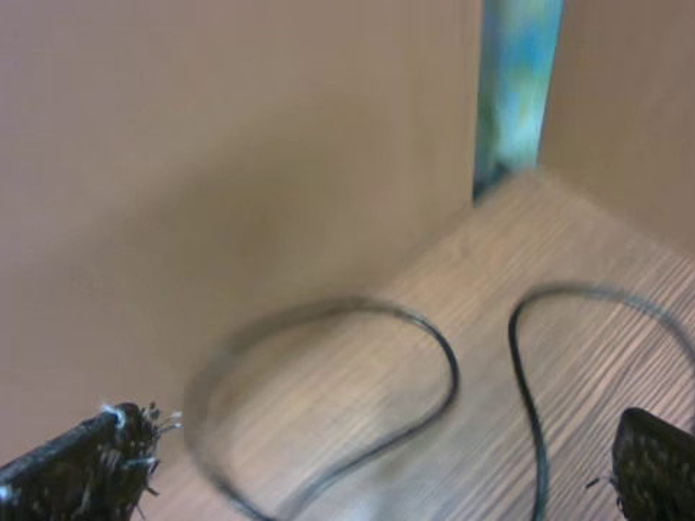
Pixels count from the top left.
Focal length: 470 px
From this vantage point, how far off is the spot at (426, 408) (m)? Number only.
0.313
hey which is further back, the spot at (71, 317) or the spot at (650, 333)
spot at (650, 333)
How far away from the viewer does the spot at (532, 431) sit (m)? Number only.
0.290
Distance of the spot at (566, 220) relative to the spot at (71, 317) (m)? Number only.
0.344
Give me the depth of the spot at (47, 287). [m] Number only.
0.203
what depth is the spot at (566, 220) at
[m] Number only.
0.372
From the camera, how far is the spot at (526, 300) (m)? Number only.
0.340
